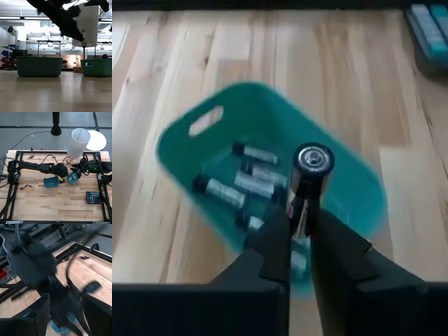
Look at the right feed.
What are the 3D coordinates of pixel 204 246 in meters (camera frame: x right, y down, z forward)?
(-0.060, 0.063, 0.241)

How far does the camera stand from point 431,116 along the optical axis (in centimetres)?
29.8

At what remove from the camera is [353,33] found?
0.359 metres

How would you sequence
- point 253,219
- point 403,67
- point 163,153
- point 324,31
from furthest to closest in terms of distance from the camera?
point 324,31 > point 403,67 > point 253,219 > point 163,153

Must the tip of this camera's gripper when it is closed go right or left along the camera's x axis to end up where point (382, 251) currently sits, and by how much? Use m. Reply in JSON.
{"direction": "right", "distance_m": 0.072}

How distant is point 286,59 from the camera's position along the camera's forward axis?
34.1 centimetres

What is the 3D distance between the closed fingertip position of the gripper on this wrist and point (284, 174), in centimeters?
15.4

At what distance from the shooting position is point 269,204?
25.1cm

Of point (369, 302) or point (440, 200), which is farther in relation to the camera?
point (440, 200)

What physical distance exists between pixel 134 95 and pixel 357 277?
0.327 meters

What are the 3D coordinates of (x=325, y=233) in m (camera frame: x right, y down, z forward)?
(0.012, 0.018, 0.083)

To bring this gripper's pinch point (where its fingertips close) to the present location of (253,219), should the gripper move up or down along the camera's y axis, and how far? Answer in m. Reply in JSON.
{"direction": "down", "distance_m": 0.022}

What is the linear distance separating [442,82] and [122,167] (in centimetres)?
33.3

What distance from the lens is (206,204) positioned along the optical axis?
246 millimetres

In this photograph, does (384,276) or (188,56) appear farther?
(188,56)

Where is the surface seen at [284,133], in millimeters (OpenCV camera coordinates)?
(4, -30, 266)

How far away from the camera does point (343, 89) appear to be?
1.043 ft

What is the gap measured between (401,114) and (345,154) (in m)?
0.120

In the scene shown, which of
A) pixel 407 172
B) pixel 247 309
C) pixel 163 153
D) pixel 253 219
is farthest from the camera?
pixel 407 172

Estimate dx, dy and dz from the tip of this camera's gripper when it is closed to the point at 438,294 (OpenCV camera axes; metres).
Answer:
(0.010, -0.005, -0.074)

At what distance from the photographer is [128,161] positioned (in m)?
0.281

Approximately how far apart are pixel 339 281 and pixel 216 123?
0.209 metres

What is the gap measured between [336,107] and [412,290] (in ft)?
0.925

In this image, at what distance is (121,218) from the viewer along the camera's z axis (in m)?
0.254

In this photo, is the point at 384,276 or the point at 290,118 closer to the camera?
the point at 384,276

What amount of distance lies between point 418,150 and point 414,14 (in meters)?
0.172

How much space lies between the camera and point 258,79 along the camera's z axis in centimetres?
32.7
